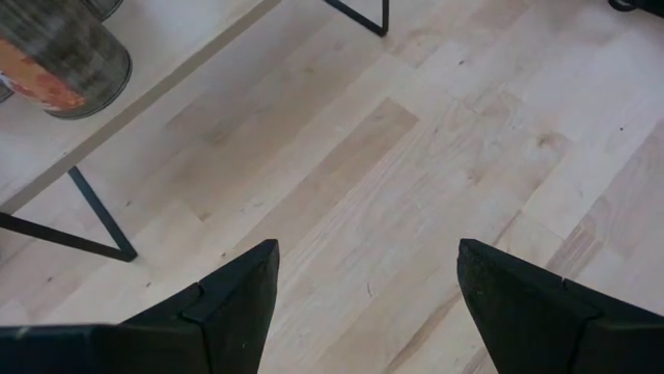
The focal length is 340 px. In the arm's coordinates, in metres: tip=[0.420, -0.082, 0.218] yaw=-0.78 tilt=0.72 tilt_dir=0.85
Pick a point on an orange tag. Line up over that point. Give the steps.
Orange tag: pixel (26, 77)
Going straight down, the gripper lands at: (359, 297)
Offset right in the image ≈ -0.206 m
Offset up in the image ≈ 0.121 m
Image right, in the arm's axes = (cos(yaw), sin(yaw)) = (cos(-0.78), sin(-0.78)) = (0.711, -0.703)
Image up, in the arm's axes = (-sin(yaw), cos(yaw)) = (0.703, 0.711)
Move = offset right * image right + offset up * image up = -0.206 * (0.711, -0.703) + 0.121 * (0.703, 0.711) = (-0.061, 0.231) m
Goal = tip + move = (0.420, -0.082) + (-0.061, 0.231) = (0.359, 0.149) m
Distance to move = sqrt((-0.061)^2 + 0.231^2) = 0.239 m
Lined up already (within 0.02 m)? 0.239 >= 0.02, so no
